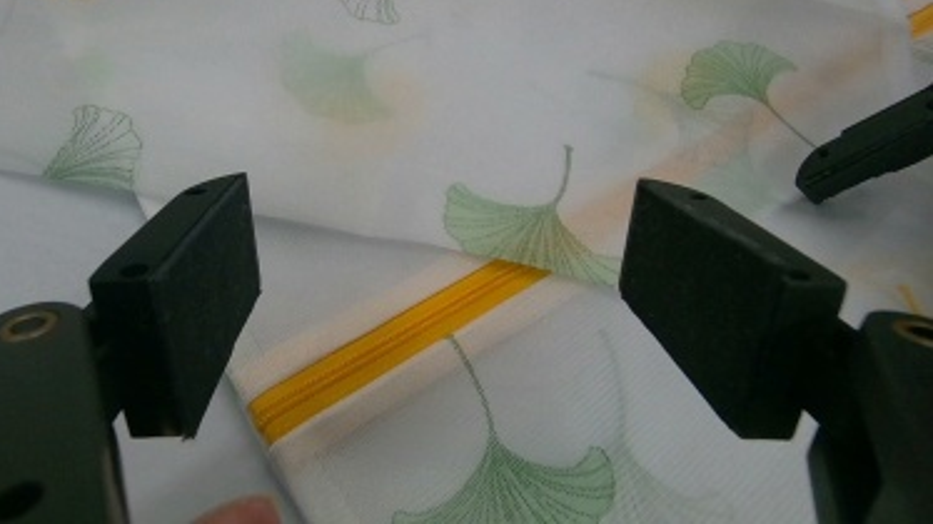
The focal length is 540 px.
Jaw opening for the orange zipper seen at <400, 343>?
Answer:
1.2 cm
